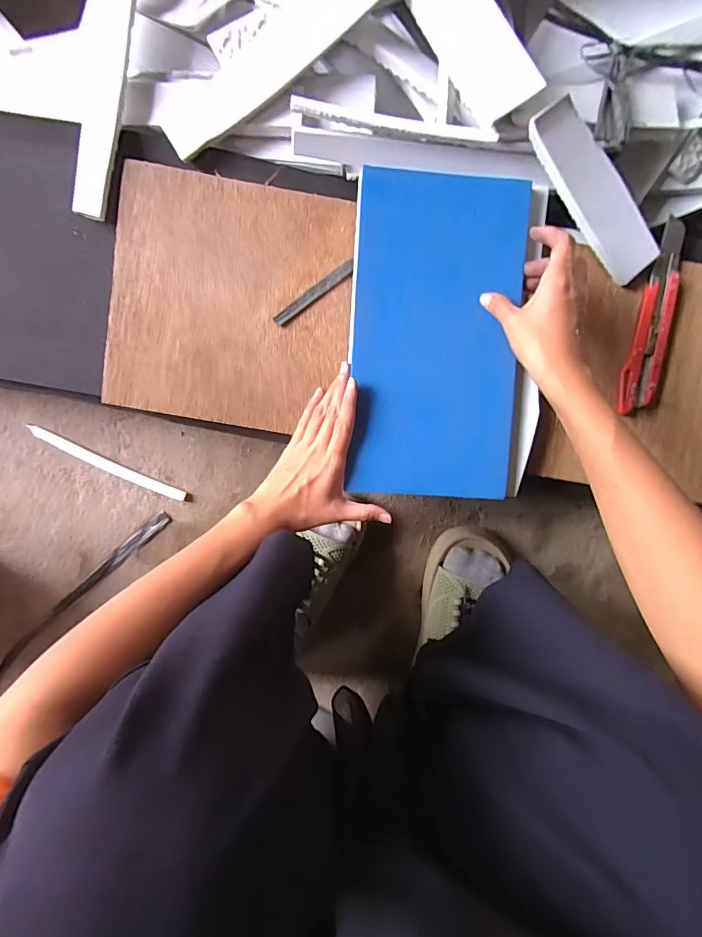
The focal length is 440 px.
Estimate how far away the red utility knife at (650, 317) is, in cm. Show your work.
Edge pixels: (682, 221), (628, 415)
Real span across the line of sight ~ 19.2 cm
Span in pixels = sqrt((682 - 628)**2 + (415 - 221)**2) = 201 px
Distance = focal length * real span / span in pixels = 440 * 19.2 / 201 = 42.0 cm
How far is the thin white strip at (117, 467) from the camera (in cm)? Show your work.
Edge pixels: (27, 428), (189, 500)
Real span across the line of sight ~ 21.1 cm
Span in pixels = sqrt((189 - 27)**2 + (500 - 428)**2) = 177 px
Distance = focal length * real span / span in pixels = 440 * 21.1 / 177 = 52.5 cm
